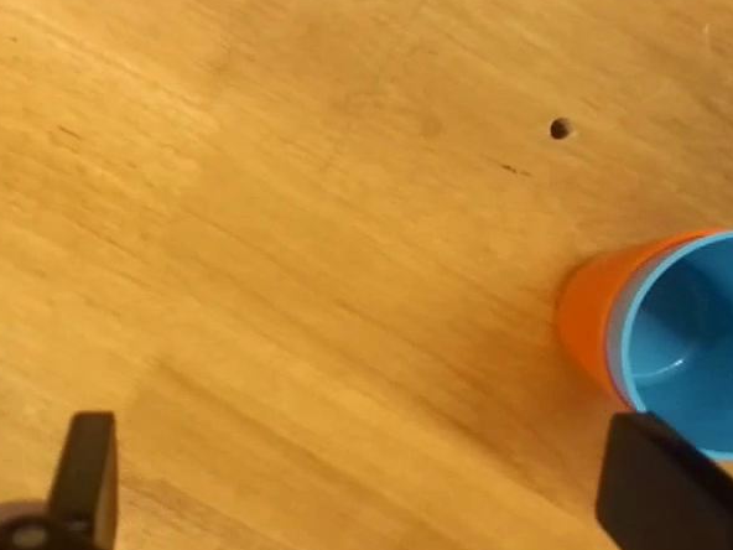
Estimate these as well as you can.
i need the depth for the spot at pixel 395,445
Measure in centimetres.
43.9 cm
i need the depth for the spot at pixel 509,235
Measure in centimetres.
43.7 cm
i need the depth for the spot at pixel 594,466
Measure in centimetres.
44.9 cm
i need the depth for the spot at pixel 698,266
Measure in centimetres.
41.7 cm
